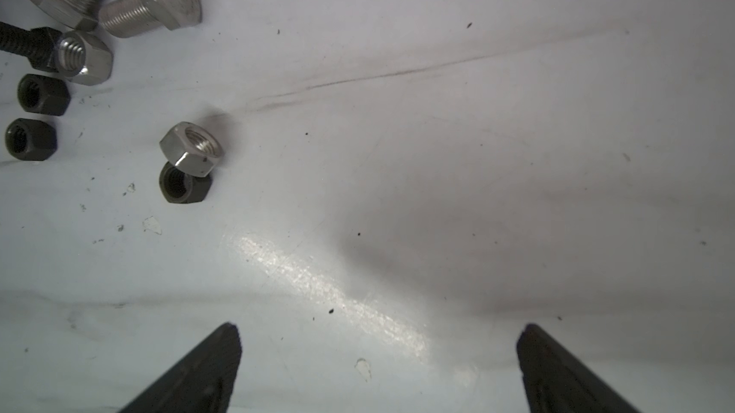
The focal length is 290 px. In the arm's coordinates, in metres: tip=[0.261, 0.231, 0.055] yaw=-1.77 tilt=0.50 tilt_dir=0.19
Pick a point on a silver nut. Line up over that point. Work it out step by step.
Silver nut: at (191, 147)
Where the gripper would land: (392, 290)
Offset right in the image ~ -0.089 m
Offset up in the image ~ 0.064 m
Image right, in the arm's axes = (cos(yaw), sin(yaw)) = (cos(-1.77), sin(-1.77)) = (-0.198, -0.980)
Image up, in the arm's axes = (-sin(yaw), cos(yaw)) = (0.980, -0.198)
Move = offset right * image right + offset up * image up = -0.089 * (-0.198, -0.980) + 0.064 * (0.980, -0.198) = (0.080, 0.075) m
Goal = tip + move = (0.261, 0.231) + (0.080, 0.075) = (0.341, 0.306) m
Distance to move = sqrt(0.080**2 + 0.075**2) = 0.110 m
Lined up already (within 0.02 m)? 0.110 >= 0.02, so no
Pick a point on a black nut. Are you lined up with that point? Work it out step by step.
Black nut: at (181, 186)
Where the gripper would land: (392, 290)
Offset right in the image ~ -0.112 m
Offset up in the image ~ 0.046 m
Image right, in the arm's axes = (cos(yaw), sin(yaw)) = (cos(-1.77), sin(-1.77)) = (-0.198, -0.980)
Image up, in the arm's axes = (-sin(yaw), cos(yaw)) = (0.980, -0.198)
Move = offset right * image right + offset up * image up = -0.112 * (-0.198, -0.980) + 0.046 * (0.980, -0.198) = (0.067, 0.101) m
Goal = tip + move = (0.261, 0.231) + (0.067, 0.101) = (0.328, 0.332) m
Distance to move = sqrt(0.067**2 + 0.101**2) = 0.121 m
Lined up (within 0.02 m)? 0.121 >= 0.02, so no
